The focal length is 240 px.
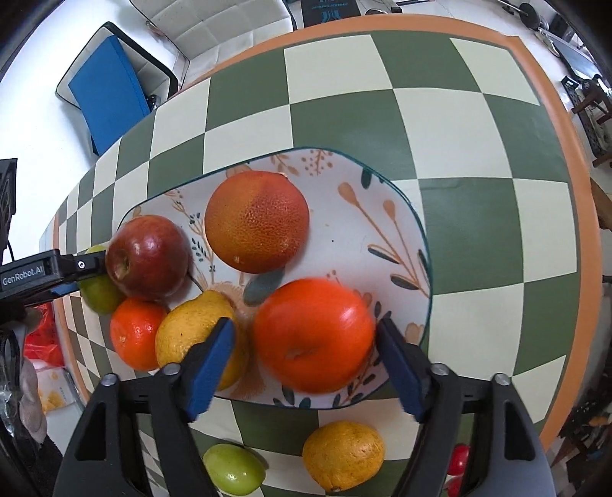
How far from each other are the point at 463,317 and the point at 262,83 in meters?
0.235

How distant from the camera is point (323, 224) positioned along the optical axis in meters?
0.139

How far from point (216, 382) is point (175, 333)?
0.134ft

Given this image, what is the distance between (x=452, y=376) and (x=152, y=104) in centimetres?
98.7

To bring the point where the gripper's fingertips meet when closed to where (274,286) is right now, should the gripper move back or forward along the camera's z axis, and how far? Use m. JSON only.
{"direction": "forward", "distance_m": 0.020}

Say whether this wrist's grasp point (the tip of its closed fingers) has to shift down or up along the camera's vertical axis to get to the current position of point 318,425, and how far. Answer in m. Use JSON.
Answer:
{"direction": "down", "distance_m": 0.096}

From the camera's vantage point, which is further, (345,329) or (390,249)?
(390,249)

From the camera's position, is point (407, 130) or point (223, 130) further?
point (223, 130)

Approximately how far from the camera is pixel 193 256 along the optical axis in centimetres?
16.8

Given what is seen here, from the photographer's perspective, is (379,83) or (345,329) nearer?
(345,329)

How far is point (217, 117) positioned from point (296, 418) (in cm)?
26.1

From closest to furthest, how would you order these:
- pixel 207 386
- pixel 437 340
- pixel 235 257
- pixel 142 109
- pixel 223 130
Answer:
pixel 207 386, pixel 235 257, pixel 437 340, pixel 223 130, pixel 142 109

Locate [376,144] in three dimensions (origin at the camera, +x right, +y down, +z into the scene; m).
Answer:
(0.047, -0.075, 0.137)

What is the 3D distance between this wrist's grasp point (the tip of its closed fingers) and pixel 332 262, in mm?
38

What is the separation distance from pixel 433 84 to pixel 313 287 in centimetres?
17.3

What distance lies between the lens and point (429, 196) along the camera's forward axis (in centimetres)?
13.0

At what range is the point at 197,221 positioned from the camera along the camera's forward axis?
16.2 cm

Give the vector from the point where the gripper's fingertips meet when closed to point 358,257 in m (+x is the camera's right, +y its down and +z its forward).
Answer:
(0.030, -0.037, 0.004)

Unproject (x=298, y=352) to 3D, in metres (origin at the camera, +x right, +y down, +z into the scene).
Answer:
(-0.003, 0.041, 0.097)

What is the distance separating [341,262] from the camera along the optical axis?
0.450ft

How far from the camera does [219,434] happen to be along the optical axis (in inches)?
7.12

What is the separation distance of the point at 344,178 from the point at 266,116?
9.0 cm

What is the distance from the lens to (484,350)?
4.72 inches

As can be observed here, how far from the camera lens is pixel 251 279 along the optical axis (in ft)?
0.506

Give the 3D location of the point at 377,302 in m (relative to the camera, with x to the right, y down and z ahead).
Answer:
(0.042, 0.026, 0.129)

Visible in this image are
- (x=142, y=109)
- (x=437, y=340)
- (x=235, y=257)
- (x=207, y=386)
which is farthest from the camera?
(x=142, y=109)

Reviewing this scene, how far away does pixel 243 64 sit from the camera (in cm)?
16.1
